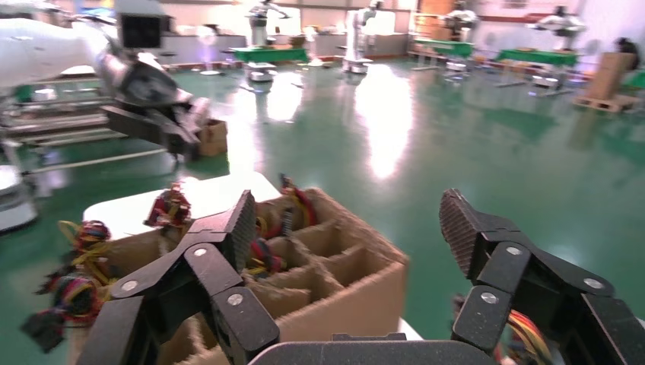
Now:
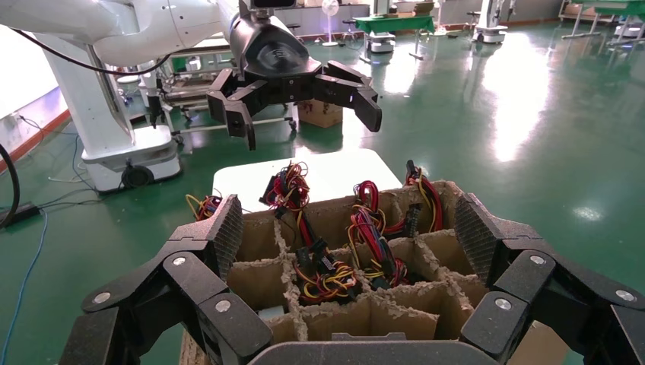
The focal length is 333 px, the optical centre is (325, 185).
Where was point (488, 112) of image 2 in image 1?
[362, 133]
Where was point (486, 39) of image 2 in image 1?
[355, 70]
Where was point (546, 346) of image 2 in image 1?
[387, 297]
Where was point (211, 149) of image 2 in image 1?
[76, 188]
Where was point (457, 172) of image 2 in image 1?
[341, 188]
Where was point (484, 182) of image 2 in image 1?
[364, 194]
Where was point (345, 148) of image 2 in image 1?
[232, 173]
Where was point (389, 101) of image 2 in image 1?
[274, 127]
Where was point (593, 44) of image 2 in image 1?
[435, 75]
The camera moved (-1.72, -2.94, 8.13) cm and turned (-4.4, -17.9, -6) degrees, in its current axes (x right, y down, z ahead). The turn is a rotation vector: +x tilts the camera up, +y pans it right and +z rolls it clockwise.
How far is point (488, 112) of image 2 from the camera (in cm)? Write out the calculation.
Same point in image 1: (362, 133)
Lens distortion: small
Corrected for the turn = (362, 133) rotated by (4.4, 17.9, 6) degrees = (484, 111)
Disparity in x = 484 − 488 = -4 px, too small to triangulate
Depth ≈ 361.8 cm
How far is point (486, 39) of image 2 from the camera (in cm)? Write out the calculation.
Same point in image 1: (355, 70)
Lens distortion: small
Corrected for the turn = (355, 70) rotated by (4.4, 17.9, 6) degrees = (485, 39)
Disparity in x = 485 − 486 = -1 px, too small to triangulate
Depth ≈ 644.4 cm
